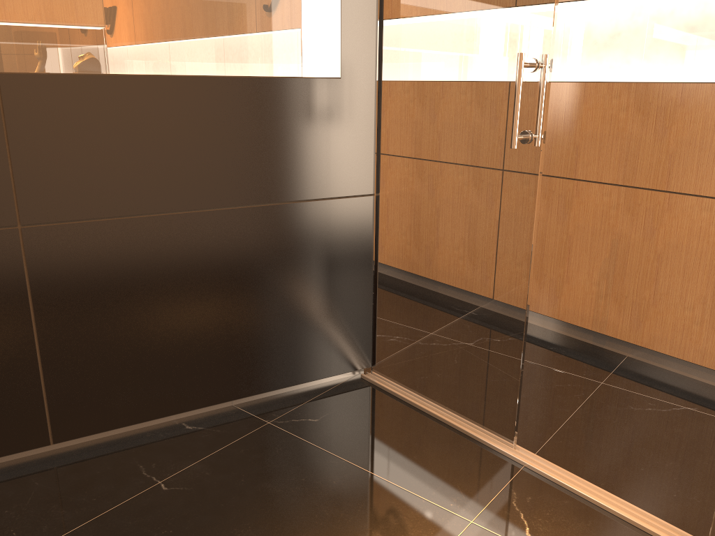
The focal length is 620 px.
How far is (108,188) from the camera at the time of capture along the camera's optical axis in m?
2.30

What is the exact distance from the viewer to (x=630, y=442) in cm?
259

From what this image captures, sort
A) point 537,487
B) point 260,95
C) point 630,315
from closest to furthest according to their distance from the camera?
point 537,487 → point 260,95 → point 630,315

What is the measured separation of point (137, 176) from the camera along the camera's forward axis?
234 centimetres

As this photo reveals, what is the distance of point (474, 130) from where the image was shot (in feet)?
7.78

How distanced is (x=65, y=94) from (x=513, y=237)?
168 cm

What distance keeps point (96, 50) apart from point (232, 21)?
1.68ft

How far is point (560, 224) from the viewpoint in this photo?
3530 millimetres

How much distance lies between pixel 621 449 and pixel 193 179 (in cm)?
205

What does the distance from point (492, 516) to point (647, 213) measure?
5.95 ft

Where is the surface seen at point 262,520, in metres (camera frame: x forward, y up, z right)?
(2.11, -0.86, -0.32)

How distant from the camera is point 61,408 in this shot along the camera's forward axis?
7.93 feet

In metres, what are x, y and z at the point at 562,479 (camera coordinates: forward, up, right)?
(2.33, -0.80, 0.77)

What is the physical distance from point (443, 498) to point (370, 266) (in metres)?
1.15

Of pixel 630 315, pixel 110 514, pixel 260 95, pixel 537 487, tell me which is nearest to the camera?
pixel 110 514

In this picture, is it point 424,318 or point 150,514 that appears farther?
point 424,318

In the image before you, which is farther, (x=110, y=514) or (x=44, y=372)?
(x=44, y=372)

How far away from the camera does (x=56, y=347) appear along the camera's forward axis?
2351 millimetres

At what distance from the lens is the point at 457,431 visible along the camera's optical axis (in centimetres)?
266

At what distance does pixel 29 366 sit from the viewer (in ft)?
7.61

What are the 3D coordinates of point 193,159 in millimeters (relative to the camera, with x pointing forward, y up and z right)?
(2425, 425, -644)

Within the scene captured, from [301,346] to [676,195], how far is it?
6.41 ft

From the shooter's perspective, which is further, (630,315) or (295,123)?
(630,315)
